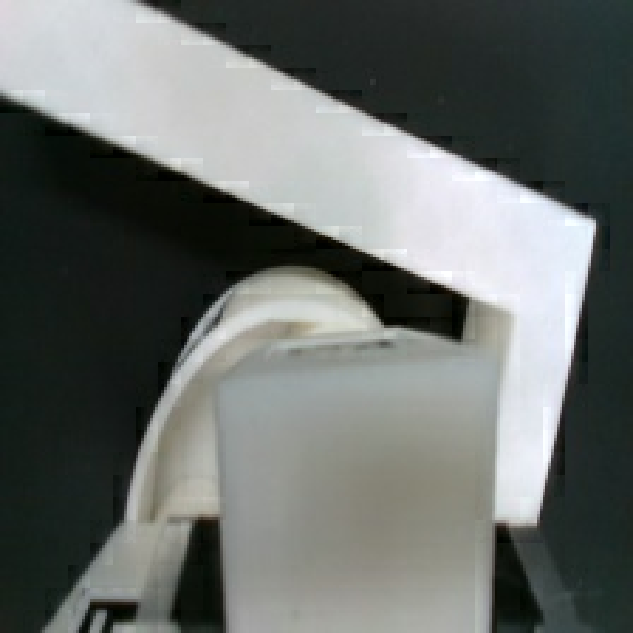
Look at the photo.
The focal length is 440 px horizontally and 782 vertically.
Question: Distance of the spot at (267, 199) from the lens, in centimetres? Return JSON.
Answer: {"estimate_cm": 11.9}

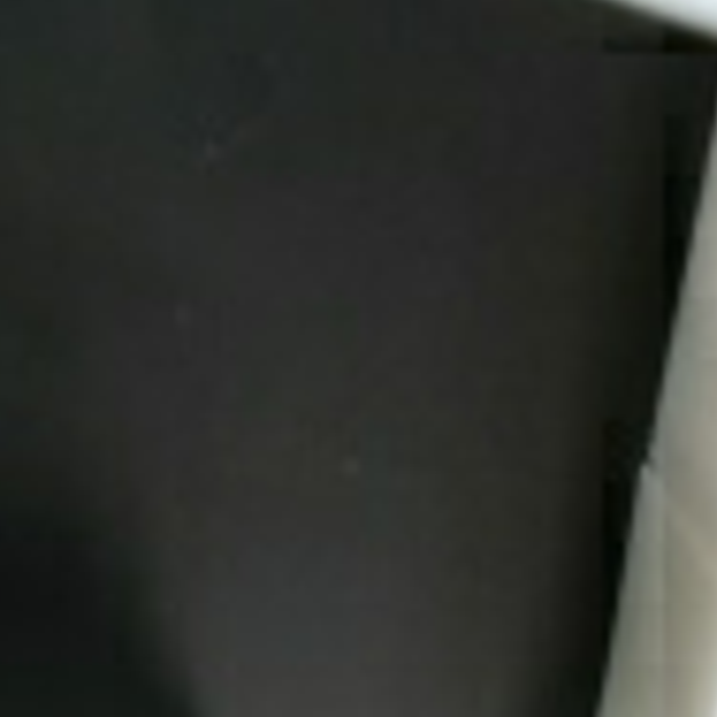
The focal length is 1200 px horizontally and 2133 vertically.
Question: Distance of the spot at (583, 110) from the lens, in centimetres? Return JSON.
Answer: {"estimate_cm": 16.1}

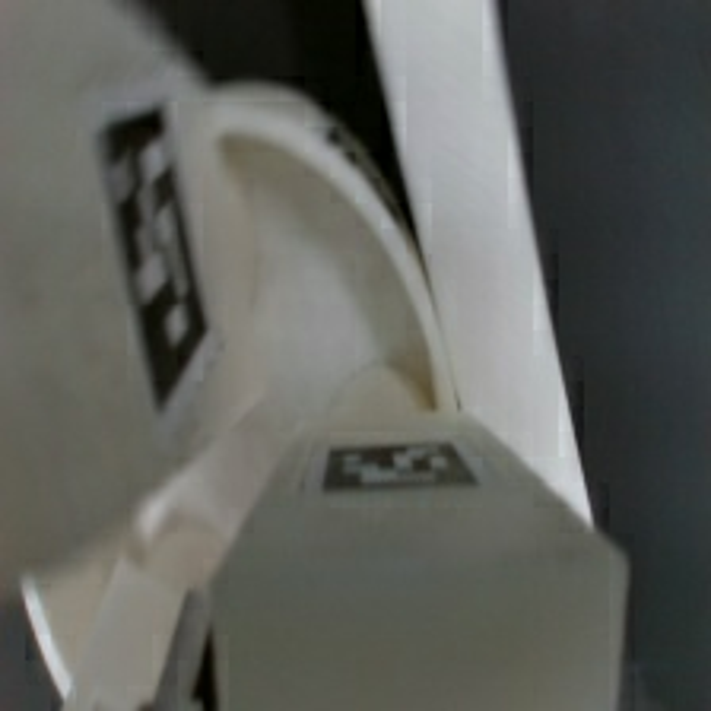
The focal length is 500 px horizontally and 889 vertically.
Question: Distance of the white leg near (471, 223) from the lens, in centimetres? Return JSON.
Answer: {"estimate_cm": 9.8}

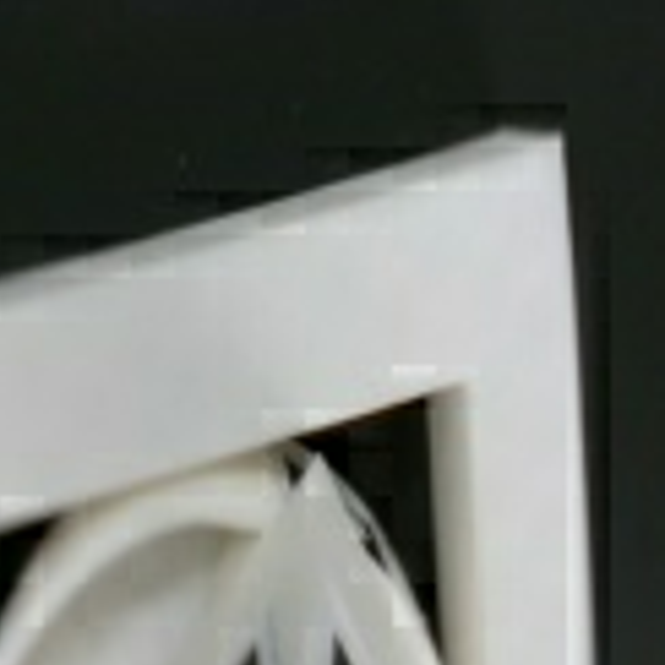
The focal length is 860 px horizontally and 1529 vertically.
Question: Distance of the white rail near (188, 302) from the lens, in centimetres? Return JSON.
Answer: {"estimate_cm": 14.3}

